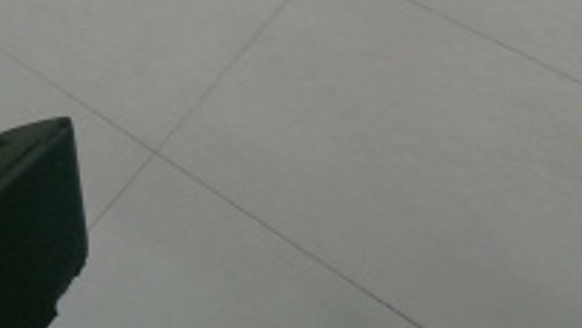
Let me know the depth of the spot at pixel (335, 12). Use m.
around 0.21 m
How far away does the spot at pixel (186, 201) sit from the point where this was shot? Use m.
around 0.19 m
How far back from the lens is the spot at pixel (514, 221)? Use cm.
around 18 cm
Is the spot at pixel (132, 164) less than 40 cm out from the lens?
yes
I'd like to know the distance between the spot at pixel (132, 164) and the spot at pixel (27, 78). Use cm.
around 5 cm
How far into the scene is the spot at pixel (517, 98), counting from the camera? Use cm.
around 19 cm
